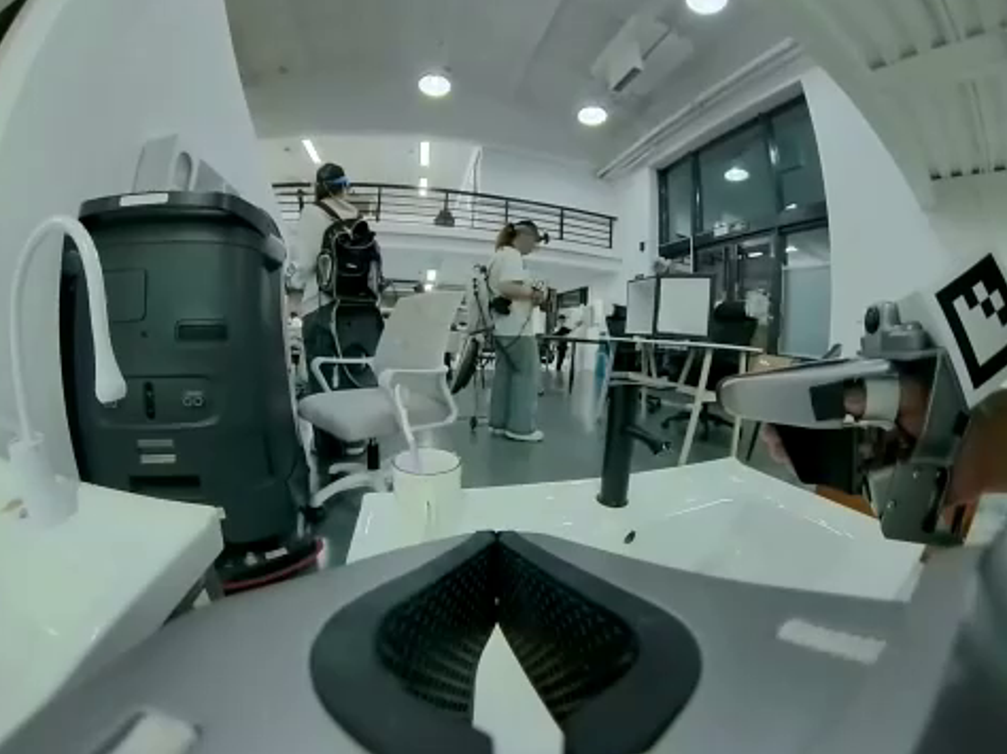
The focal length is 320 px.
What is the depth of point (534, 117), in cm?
498.3
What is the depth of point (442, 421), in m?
1.227
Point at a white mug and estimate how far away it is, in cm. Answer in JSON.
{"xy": [428, 476], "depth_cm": 30.8}
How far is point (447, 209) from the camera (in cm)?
570.4
